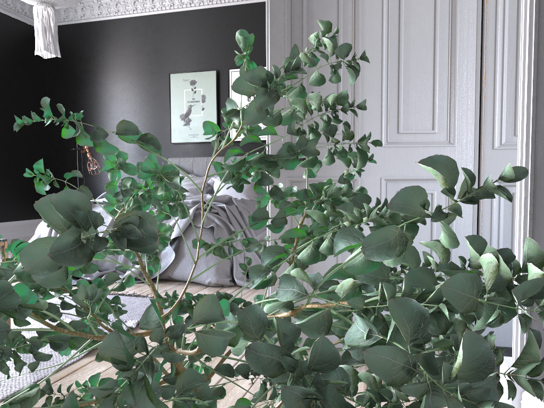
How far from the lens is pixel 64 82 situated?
7827 millimetres

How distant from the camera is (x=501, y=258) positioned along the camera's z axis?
37 centimetres

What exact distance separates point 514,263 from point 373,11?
227 centimetres

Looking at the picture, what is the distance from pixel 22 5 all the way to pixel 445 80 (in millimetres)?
7338

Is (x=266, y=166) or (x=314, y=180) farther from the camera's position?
(x=314, y=180)

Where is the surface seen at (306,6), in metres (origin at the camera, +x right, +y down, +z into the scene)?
(0.17, -1.05, 2.40)

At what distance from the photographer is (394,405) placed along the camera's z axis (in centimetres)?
43

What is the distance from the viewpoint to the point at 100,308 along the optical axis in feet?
3.05

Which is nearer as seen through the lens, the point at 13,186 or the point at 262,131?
the point at 262,131

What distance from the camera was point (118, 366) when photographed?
31 cm

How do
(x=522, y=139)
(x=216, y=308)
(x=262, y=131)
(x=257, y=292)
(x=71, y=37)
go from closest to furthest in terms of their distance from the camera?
(x=216, y=308), (x=262, y=131), (x=522, y=139), (x=257, y=292), (x=71, y=37)

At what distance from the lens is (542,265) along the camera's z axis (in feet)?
1.27

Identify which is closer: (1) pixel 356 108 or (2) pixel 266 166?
(2) pixel 266 166

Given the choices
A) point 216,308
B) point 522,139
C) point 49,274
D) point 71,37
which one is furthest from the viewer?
point 71,37

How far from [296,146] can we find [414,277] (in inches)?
11.6

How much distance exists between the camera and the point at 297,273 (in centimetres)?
42

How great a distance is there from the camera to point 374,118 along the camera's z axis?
7.92 ft

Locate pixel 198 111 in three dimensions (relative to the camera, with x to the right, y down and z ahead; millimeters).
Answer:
(-1116, -1549, 7144)

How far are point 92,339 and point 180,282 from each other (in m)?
3.71

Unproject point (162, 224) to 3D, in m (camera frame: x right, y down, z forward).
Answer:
(-0.23, 0.02, 1.00)

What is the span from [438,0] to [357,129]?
0.76 meters

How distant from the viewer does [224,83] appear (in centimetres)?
706

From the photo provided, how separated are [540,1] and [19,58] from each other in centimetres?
793
